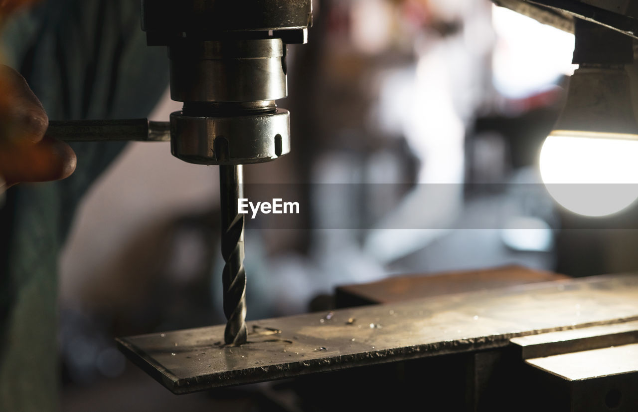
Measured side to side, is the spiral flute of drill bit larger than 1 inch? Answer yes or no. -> No
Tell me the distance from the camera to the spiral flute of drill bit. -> 20.4 inches
